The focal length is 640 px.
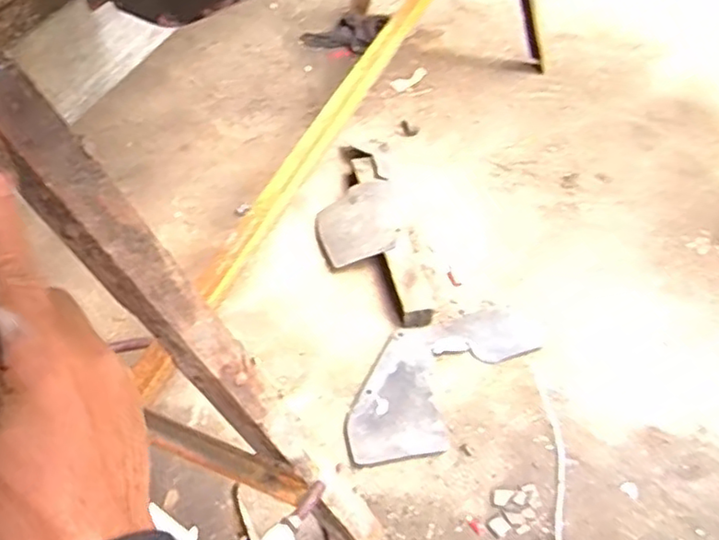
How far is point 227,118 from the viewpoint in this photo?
1.218 metres

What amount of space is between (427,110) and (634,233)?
458mm

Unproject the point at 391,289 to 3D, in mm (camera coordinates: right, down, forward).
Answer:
(49, 30, 961)

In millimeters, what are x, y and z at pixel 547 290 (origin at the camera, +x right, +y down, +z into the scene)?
(288, 32, 976)

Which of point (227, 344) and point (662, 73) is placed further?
point (662, 73)

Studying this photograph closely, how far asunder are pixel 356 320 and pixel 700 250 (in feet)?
1.829

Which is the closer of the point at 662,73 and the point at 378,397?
the point at 378,397

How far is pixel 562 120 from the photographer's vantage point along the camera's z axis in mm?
1227

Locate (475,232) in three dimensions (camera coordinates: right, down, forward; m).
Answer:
(0.191, -0.061, 1.048)

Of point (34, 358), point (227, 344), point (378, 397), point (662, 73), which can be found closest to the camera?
point (34, 358)

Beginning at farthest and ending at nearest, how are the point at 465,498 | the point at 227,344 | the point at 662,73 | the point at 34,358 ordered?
the point at 662,73 → the point at 465,498 → the point at 227,344 → the point at 34,358

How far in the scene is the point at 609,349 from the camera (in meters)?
0.904

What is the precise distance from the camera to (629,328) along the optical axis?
0.925m

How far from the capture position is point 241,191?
109.3cm

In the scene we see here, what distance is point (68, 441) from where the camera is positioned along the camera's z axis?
0.815ft

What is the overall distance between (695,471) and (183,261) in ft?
2.533

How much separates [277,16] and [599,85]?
0.719 m

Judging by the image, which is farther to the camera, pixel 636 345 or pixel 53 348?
pixel 636 345

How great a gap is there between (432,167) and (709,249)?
1.531 ft

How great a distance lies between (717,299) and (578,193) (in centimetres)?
28.3

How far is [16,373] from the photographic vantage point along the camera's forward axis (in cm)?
24.5

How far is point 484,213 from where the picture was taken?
1075 mm

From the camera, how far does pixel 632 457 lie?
2.627ft
